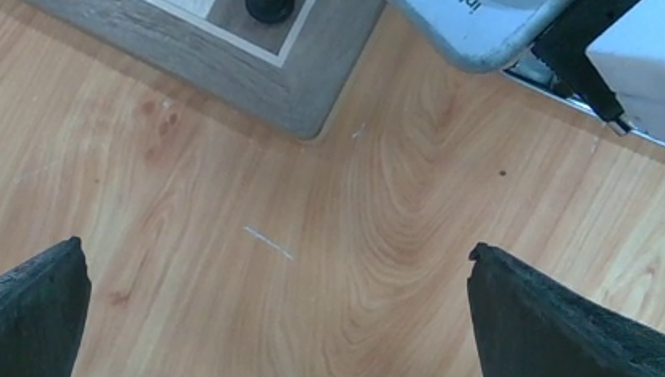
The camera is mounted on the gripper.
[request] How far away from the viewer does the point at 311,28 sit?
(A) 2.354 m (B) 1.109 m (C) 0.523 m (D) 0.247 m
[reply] D
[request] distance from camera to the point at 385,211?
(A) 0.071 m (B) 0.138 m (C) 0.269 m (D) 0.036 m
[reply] C
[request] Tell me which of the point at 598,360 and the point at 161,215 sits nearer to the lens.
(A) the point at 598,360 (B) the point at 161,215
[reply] A
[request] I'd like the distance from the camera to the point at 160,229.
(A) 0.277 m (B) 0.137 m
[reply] A
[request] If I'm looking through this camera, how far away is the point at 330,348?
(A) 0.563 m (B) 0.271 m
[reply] B
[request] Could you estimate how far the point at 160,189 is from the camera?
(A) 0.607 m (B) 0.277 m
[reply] B
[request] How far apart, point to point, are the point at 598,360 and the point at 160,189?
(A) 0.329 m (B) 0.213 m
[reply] B
